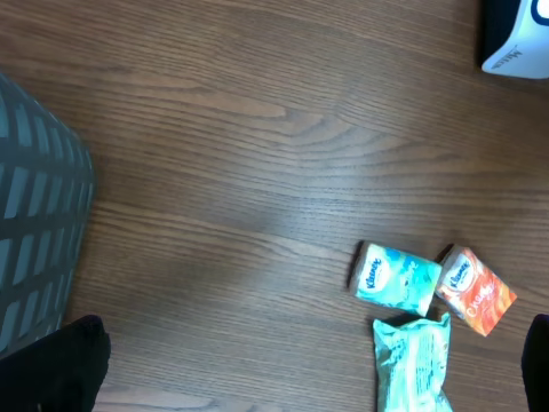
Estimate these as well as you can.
Estimate depth: the point at x=340, y=222. No need to be exact.
=> 363mm
Work out how far the point at x=321, y=89 is from the camera's viewpoint. No need to be exact.
=> 361mm
Between the point at x=342, y=347 and the point at x=321, y=89, what's the distance? No need to be exact.
=> 254mm
Would you say the point at x=363, y=319 sits under 700mm away from the camera?
=> yes
I want to know how far the point at x=342, y=347 is from the camera. No need to be exact.
=> 363mm
The point at x=150, y=117 closer than 200mm to the lens?
=> no
